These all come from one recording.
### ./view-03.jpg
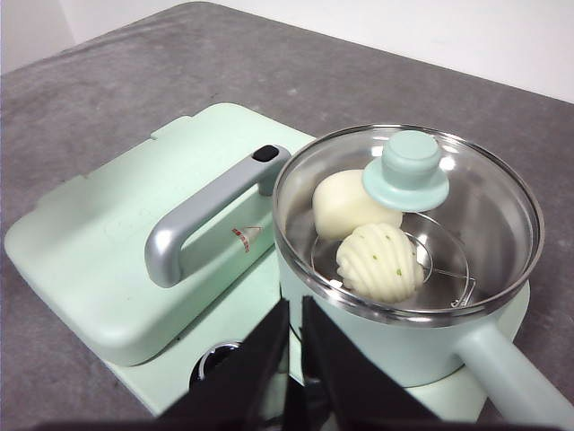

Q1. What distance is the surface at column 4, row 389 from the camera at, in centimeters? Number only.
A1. 31.2

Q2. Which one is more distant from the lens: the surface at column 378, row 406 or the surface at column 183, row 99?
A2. surface at column 183, row 99

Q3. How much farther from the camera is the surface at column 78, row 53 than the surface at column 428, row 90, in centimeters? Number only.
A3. 11.3

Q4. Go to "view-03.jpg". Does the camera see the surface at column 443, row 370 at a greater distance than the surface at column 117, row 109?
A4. No.

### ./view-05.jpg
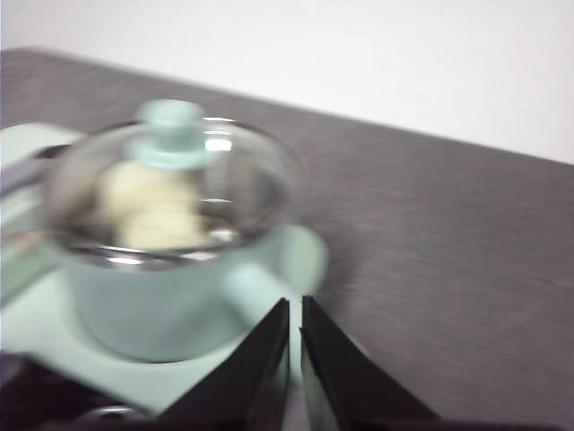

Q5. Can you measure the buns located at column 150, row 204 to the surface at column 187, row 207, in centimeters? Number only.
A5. 2.9

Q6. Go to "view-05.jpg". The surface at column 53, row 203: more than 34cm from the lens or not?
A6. No.

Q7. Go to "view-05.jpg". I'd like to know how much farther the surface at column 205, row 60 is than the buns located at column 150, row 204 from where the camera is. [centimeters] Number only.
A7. 44.8

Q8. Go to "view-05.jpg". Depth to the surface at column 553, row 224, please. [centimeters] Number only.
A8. 48.2

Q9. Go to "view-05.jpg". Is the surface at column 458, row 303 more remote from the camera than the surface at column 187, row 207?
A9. Yes.

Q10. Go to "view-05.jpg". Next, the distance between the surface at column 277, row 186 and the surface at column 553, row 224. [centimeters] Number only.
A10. 37.7

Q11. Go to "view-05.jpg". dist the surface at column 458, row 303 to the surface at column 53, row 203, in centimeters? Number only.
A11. 33.5

